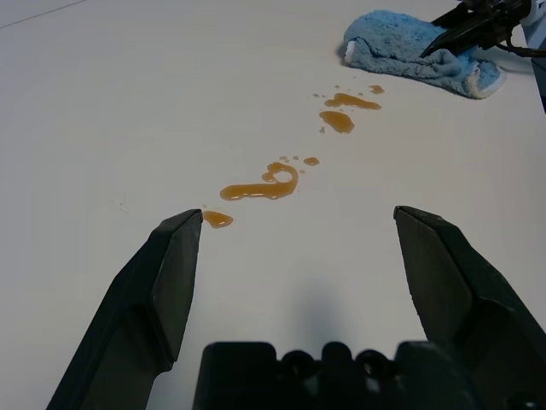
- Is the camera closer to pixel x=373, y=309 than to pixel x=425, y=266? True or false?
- False.
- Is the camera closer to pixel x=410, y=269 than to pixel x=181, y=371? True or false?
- True.
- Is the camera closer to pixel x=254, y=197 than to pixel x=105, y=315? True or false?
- False.
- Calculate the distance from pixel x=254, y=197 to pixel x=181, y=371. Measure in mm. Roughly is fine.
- My estimate is 120 millimeters.
